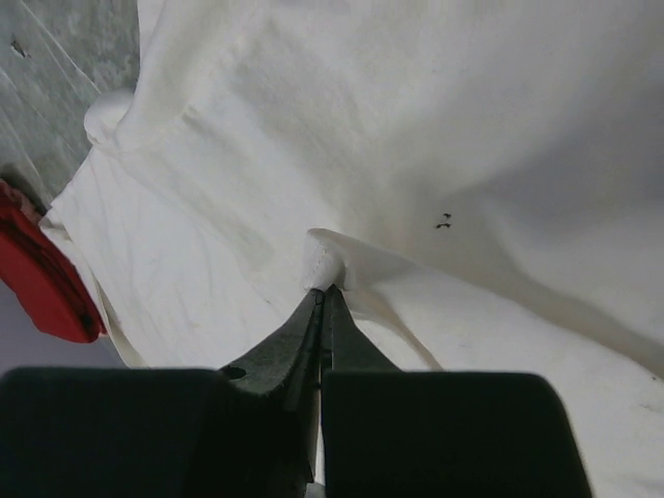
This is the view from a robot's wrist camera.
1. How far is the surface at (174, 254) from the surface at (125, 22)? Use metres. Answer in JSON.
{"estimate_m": 0.171}
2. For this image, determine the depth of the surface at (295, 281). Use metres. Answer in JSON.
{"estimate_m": 0.232}
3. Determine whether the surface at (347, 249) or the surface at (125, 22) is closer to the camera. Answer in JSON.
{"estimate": "surface at (347, 249)"}
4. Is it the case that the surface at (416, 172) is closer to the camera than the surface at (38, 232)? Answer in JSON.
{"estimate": true}
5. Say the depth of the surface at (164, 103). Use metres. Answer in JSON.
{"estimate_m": 0.184}
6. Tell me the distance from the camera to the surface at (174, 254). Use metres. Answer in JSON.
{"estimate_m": 0.325}
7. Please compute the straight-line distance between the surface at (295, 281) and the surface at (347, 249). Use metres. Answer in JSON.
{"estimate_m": 0.088}
